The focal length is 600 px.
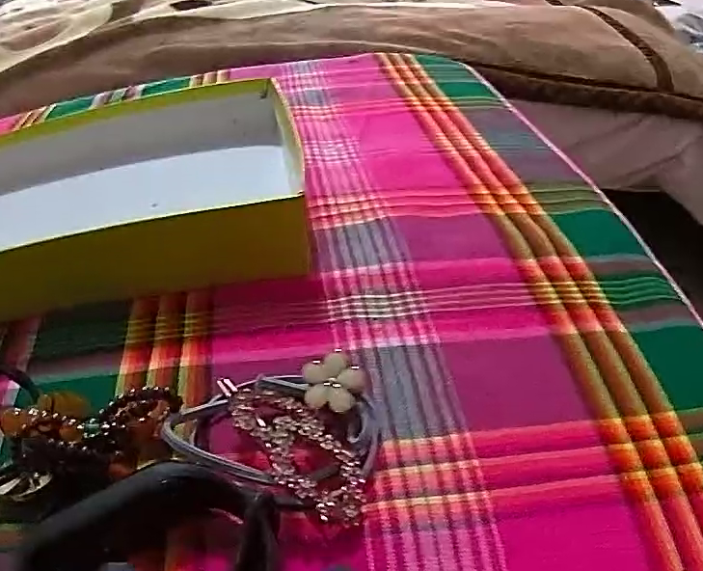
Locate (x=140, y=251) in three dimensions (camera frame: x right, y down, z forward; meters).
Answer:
(-0.071, -0.013, 0.195)

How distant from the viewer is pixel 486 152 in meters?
0.30

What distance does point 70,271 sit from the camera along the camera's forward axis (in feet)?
0.64

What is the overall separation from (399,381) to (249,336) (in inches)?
2.04

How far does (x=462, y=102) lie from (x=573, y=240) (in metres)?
0.17

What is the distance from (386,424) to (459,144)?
7.72 inches

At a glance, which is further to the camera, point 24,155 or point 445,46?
point 445,46

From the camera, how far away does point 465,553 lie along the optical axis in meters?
0.13

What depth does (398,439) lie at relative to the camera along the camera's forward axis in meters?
0.16

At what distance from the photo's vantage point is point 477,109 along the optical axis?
14.08 inches

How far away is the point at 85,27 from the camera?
956 millimetres

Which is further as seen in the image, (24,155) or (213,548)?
(24,155)

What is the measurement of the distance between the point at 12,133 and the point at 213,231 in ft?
0.64

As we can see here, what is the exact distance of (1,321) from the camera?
20.1 cm

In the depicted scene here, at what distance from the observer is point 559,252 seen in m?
0.23

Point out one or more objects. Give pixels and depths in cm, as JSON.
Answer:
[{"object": "black headband", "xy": [200, 557], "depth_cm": 12.6}]

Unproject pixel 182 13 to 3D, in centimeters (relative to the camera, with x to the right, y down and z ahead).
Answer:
(-25.0, -47.2, 90.1)
